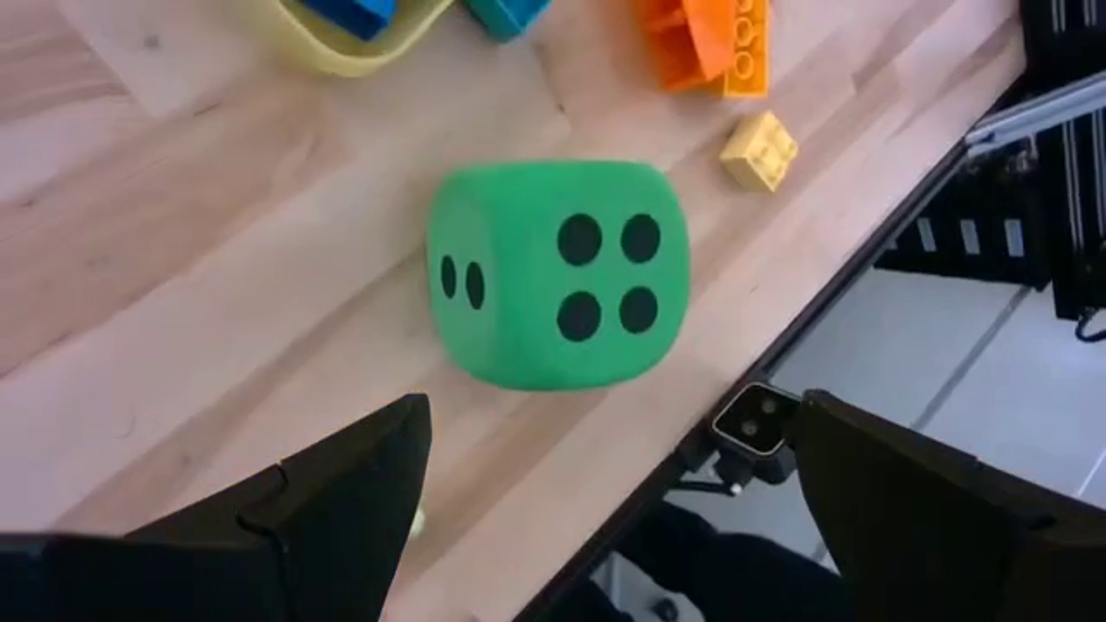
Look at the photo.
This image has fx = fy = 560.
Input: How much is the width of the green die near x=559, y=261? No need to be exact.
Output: Just about 10 centimeters.
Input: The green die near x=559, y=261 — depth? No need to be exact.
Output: The depth is 18 centimeters.
